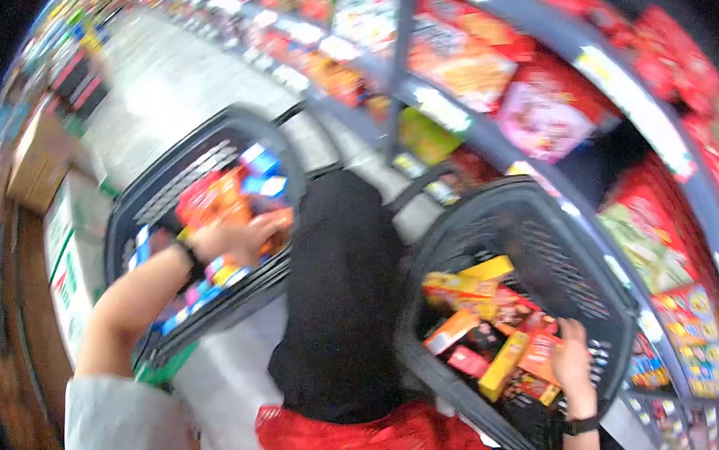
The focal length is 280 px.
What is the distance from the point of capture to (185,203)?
546 millimetres

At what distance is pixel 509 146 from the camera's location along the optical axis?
0.437m

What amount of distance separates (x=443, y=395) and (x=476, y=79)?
1.725 feet

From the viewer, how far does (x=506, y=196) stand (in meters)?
0.409

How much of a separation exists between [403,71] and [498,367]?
64.3 centimetres

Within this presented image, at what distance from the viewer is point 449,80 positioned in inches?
18.34

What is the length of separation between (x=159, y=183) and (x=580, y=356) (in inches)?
34.24

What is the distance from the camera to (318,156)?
0.452m

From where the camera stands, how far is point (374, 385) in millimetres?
321

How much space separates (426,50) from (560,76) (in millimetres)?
250

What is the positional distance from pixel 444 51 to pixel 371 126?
0.455 metres

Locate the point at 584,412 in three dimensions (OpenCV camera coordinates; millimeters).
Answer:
(307, 252, 218)

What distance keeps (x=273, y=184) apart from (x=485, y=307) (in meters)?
0.497

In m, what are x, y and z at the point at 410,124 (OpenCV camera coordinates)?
(0.127, -0.265, 0.683)

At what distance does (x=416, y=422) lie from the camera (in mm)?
286

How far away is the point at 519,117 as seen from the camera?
40.0 centimetres

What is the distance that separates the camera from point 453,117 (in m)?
0.488

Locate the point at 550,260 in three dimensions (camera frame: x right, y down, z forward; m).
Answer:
(0.392, 0.065, 0.468)
